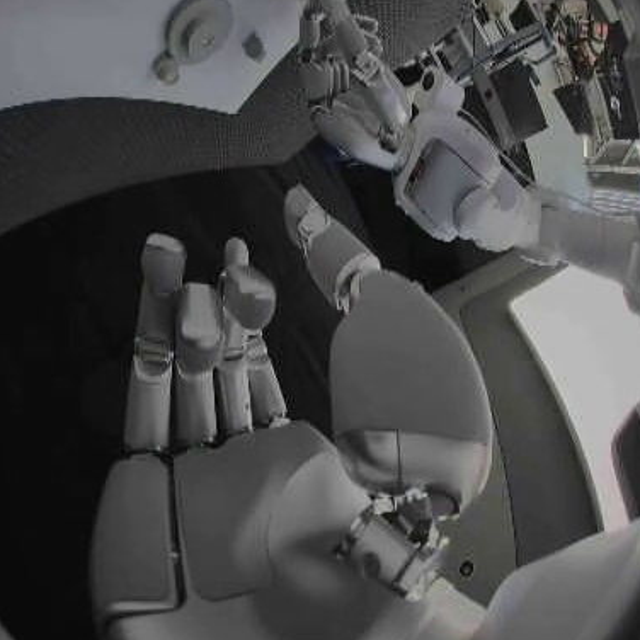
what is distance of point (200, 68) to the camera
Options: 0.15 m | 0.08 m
0.15 m

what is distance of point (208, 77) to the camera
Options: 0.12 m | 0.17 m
0.17 m

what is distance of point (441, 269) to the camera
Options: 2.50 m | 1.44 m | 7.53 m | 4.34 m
2.50 m

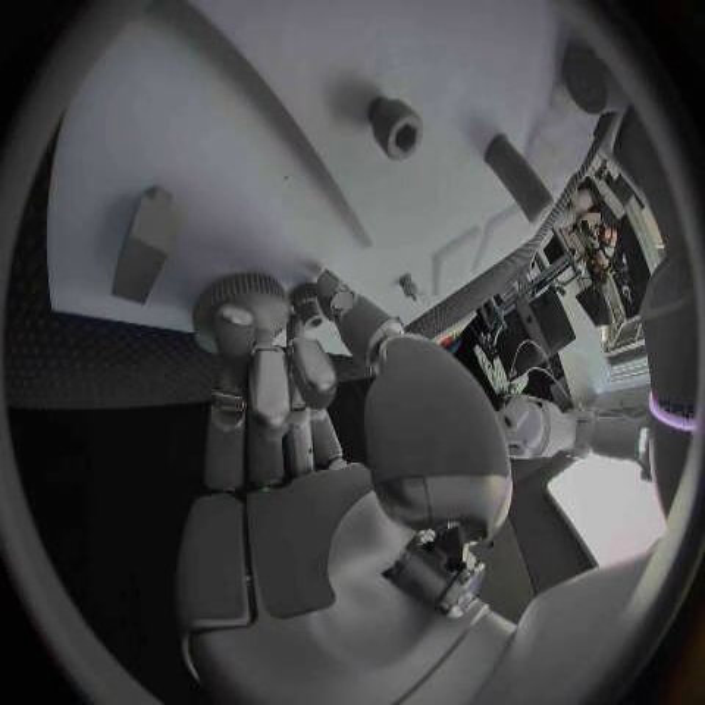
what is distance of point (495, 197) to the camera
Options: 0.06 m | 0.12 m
0.12 m

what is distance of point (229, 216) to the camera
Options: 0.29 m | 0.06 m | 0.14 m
0.06 m

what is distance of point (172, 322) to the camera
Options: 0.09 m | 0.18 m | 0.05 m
0.09 m

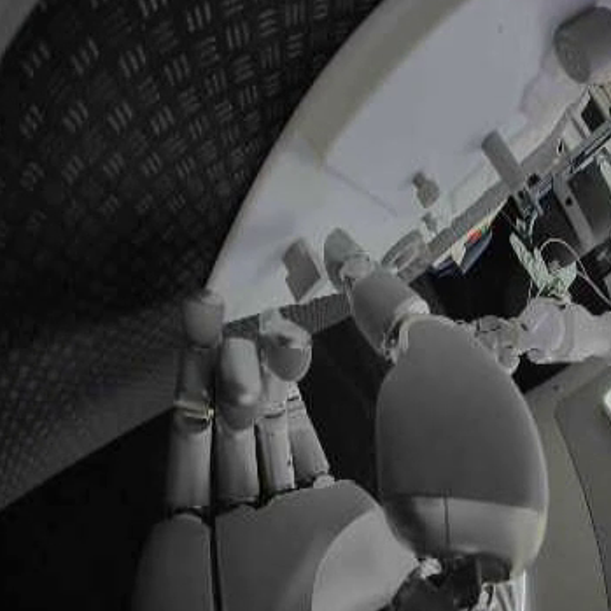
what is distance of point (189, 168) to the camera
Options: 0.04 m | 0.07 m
0.07 m

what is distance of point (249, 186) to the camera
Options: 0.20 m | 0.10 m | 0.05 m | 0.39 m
0.10 m

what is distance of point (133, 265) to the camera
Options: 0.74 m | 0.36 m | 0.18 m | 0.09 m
0.09 m

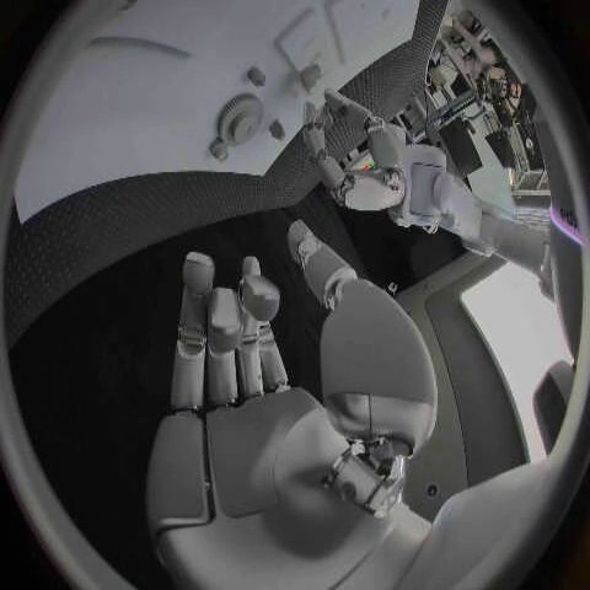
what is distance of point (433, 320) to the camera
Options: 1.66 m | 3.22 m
1.66 m

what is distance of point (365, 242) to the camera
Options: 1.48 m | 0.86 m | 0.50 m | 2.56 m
2.56 m

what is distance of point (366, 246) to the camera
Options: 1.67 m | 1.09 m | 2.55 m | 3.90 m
2.55 m

